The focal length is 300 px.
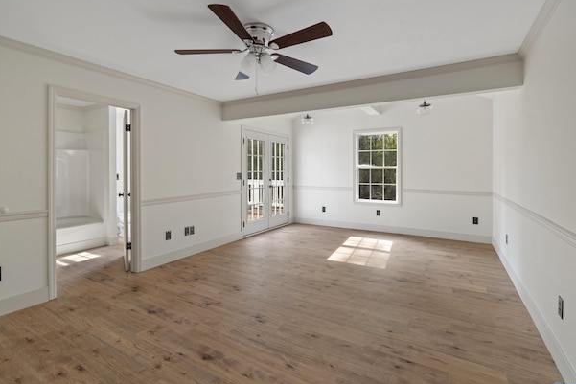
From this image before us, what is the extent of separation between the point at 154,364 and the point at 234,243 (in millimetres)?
3329

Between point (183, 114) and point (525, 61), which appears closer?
point (525, 61)

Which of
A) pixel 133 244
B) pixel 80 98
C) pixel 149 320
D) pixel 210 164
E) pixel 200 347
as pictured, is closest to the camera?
pixel 200 347

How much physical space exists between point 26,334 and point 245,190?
150 inches

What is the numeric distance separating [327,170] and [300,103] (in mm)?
2885

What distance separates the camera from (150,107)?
3.96 metres

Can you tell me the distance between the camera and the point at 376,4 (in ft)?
6.98

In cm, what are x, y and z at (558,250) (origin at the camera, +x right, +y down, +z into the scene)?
(183, 40, 204)

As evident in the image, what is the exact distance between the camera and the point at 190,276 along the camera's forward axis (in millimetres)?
3705

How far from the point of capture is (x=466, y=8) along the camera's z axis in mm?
2191

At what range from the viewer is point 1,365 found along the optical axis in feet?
6.57

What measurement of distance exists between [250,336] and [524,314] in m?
2.44

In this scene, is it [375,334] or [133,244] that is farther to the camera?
[133,244]

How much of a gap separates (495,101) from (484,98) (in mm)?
422

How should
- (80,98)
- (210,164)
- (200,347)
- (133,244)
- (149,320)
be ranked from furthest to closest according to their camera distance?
1. (210,164)
2. (133,244)
3. (80,98)
4. (149,320)
5. (200,347)

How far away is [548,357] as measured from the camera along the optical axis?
6.82 ft

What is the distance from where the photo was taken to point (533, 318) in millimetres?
2582

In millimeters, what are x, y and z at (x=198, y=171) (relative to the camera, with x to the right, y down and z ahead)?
(-1424, -322, 4726)

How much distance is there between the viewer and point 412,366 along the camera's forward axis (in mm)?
2005

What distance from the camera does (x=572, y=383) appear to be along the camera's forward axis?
1.75 metres

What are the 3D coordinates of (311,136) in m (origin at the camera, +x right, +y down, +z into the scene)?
(0.54, -1.33, 7.08)

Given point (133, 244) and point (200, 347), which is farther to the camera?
point (133, 244)

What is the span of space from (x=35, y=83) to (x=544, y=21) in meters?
4.45
